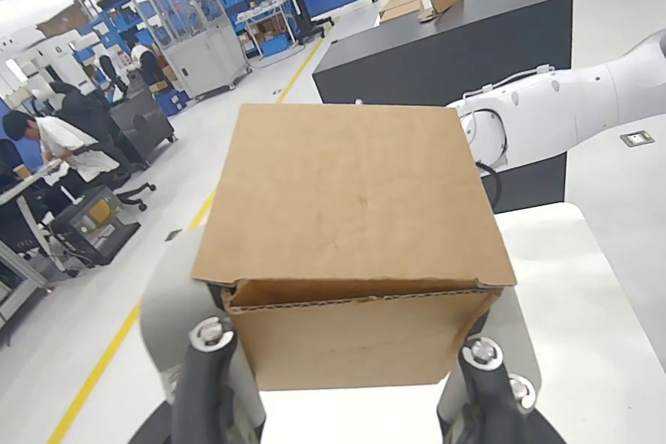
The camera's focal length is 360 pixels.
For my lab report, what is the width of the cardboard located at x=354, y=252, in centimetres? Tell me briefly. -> Something like 8.3 centimeters.
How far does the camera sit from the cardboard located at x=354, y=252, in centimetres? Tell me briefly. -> Approximately 9.6 centimeters.
